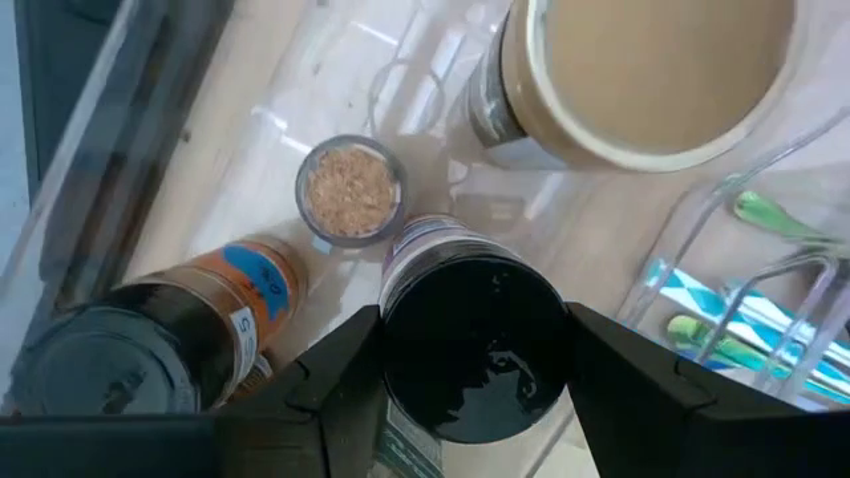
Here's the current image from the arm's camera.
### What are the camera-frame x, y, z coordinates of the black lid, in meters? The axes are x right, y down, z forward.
(0.009, 0.022, 0.090)

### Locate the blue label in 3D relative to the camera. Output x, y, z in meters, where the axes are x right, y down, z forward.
(-0.062, 0.012, 0.157)

